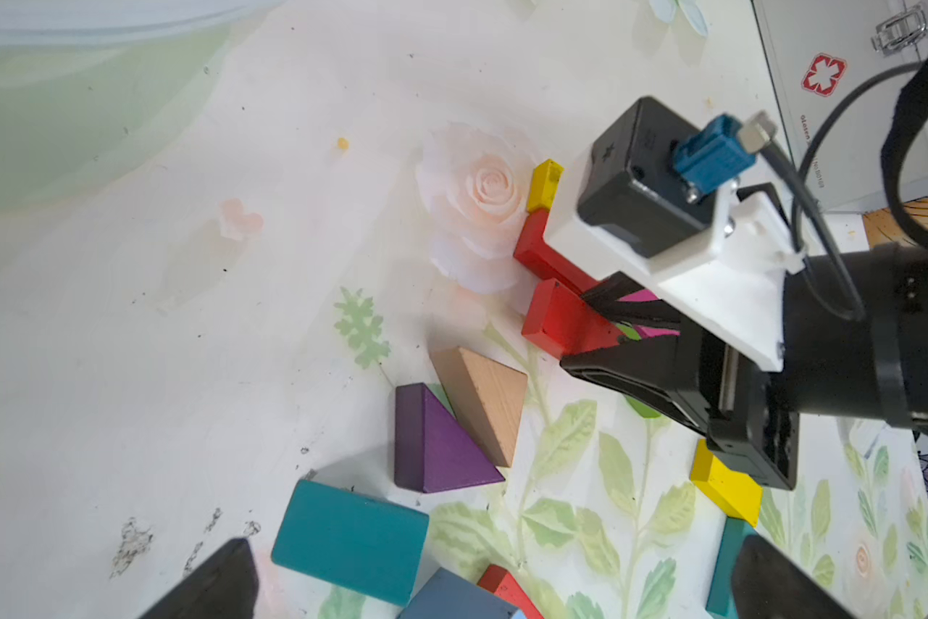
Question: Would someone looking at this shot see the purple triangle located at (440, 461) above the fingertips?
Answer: yes

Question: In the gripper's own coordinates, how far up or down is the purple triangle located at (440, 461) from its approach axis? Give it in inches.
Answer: 2.4 inches down

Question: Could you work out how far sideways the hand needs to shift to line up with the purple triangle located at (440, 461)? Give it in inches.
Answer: 1.0 inches to the left

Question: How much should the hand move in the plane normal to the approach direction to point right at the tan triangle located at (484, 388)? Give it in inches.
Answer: 0.3 inches to the left, 1.9 inches down

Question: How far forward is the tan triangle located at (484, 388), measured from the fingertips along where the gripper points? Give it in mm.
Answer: 117 millimetres

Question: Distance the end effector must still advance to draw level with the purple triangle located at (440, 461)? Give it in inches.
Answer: 3.5 inches

